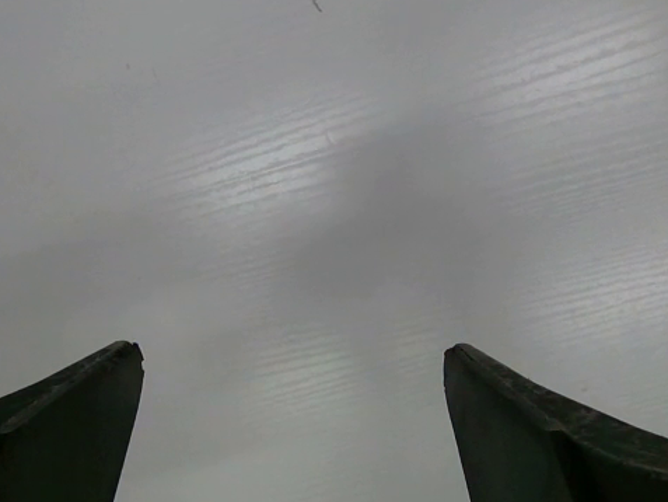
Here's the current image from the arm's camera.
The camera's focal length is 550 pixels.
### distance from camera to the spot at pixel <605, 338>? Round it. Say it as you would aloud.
Twenty-seven centimetres.

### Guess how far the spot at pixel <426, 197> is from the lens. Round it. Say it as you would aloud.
Twenty-seven centimetres.

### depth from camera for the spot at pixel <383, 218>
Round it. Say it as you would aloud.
Twenty-seven centimetres.

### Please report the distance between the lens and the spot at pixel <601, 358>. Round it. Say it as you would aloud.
Twenty-eight centimetres.

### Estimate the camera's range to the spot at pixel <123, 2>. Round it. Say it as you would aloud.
Twenty-six centimetres.

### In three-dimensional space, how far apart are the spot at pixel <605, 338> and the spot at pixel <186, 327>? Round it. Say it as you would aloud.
Twenty-one centimetres.

